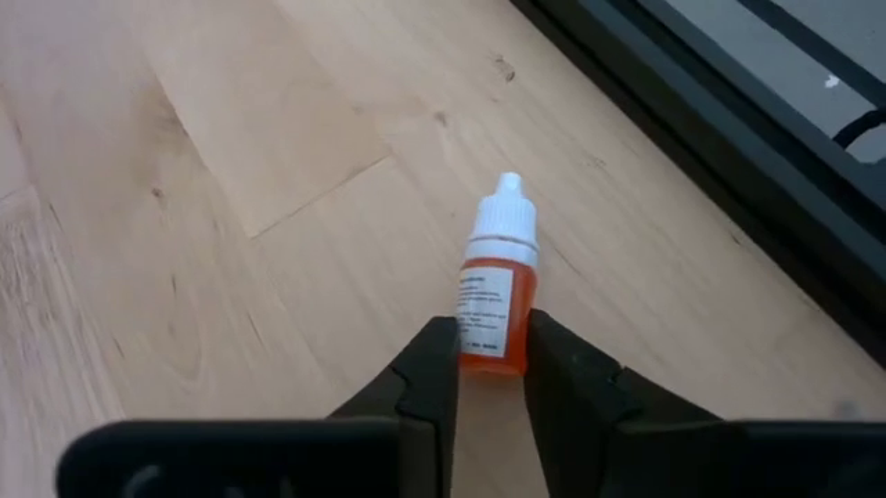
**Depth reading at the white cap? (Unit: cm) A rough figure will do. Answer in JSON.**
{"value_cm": 11}

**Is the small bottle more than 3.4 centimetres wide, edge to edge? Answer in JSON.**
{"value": false}

